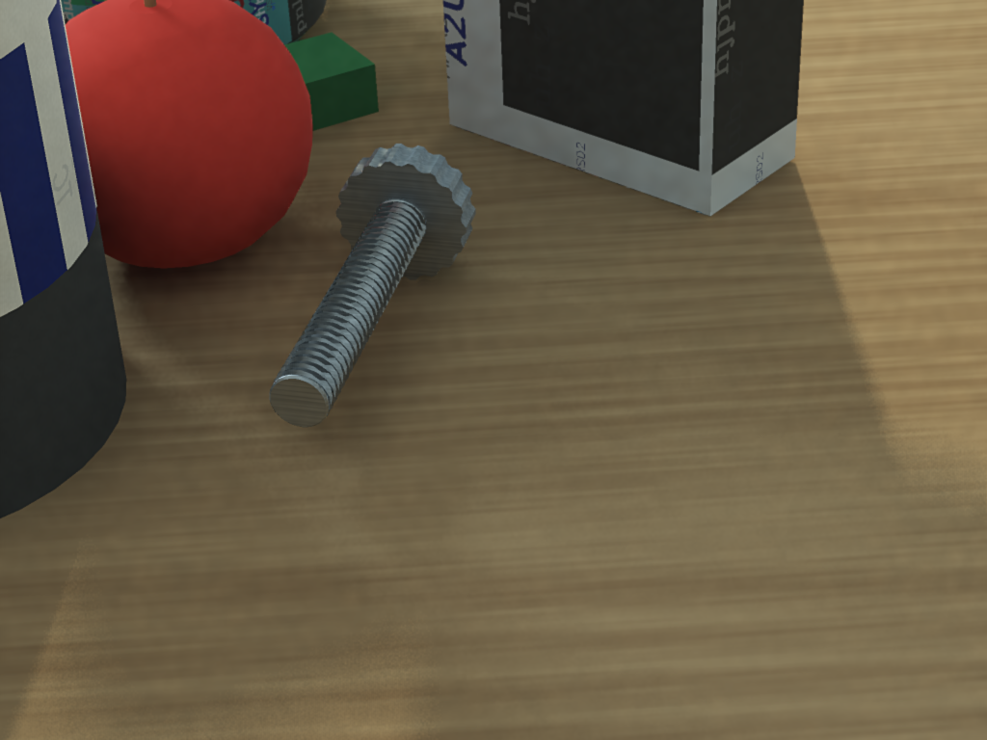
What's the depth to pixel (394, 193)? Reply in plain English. Pixel (394, 193) appears at a camera distance of 40.1 cm.
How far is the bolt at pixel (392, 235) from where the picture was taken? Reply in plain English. In camera coordinates, the bolt at pixel (392, 235) has a depth of 39.1 cm.
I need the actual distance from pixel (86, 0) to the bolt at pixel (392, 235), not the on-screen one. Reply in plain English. The straight-line distance between pixel (86, 0) and the bolt at pixel (392, 235) is 13.7 cm.
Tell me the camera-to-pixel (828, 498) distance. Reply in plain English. Pixel (828, 498) lies at roughly 34.4 cm from the camera.
